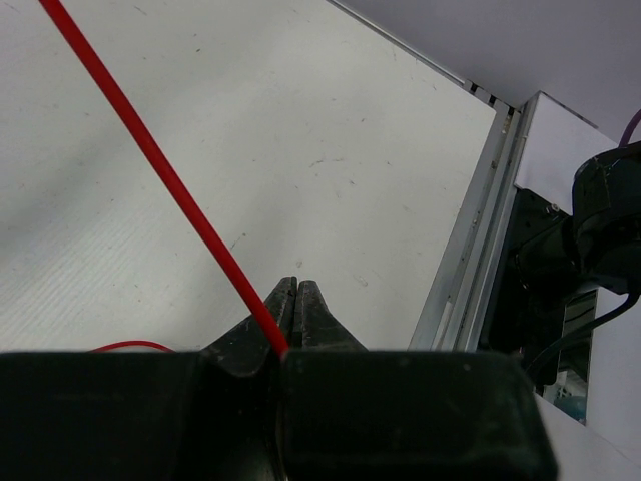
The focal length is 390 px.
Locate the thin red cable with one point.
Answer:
(160,165)

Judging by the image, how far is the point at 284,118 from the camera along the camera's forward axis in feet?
1.224

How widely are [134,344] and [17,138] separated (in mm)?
178

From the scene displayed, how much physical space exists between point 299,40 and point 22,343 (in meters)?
0.381

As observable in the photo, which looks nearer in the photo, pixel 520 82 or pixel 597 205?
pixel 597 205

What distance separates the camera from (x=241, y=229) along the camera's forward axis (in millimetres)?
308

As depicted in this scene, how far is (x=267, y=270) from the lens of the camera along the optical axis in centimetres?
30.0

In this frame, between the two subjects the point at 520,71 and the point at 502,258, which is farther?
the point at 520,71

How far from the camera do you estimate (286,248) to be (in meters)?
0.313

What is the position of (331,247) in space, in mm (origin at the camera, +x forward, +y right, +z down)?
(326, 15, 2)

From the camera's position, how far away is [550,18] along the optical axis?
0.460 m

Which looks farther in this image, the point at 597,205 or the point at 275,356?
the point at 597,205

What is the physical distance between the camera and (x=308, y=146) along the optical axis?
1.202ft

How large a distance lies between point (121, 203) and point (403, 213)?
0.238 metres

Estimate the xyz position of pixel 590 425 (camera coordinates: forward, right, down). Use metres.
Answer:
(0.329, 0.235, 0.153)

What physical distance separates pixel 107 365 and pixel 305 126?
364 mm

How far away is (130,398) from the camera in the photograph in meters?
0.032

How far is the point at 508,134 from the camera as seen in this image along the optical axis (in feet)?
1.613
